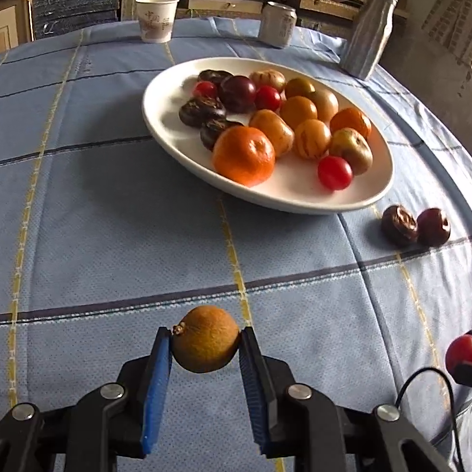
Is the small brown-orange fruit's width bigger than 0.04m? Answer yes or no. no
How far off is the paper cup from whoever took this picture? About 0.361m from the camera.
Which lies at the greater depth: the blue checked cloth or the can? The can is deeper.
